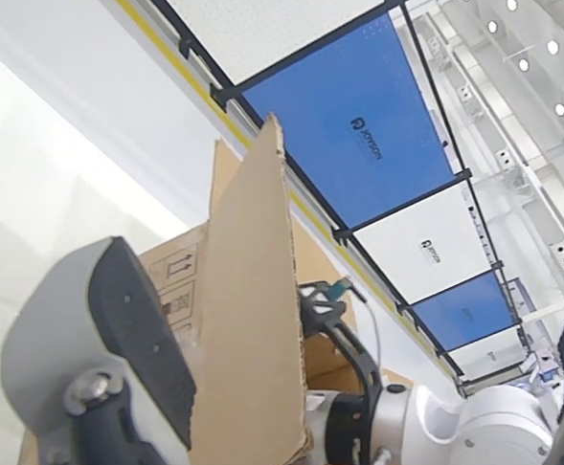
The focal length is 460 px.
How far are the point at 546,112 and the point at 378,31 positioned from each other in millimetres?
8718

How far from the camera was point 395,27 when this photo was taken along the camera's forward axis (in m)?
2.444

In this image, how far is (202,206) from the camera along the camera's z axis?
2045mm

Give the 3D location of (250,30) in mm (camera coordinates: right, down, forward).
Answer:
(-157, -1035, 2414)

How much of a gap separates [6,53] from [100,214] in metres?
1.168

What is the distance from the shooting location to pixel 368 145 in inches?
117.26

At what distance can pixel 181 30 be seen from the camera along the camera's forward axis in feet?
7.878

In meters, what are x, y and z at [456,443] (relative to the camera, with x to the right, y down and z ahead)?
(0.108, 0.133, 0.268)

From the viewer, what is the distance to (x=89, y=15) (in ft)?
6.239

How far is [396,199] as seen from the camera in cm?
335.1

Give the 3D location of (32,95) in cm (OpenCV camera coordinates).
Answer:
(-25.8, -14.3, 52.1)

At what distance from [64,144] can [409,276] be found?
3.785 metres

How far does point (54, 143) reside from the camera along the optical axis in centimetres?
52.0

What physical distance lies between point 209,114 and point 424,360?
134.75 inches

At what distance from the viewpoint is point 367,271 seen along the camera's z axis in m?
3.872

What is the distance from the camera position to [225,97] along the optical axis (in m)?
2.667

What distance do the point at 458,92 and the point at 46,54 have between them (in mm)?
9161
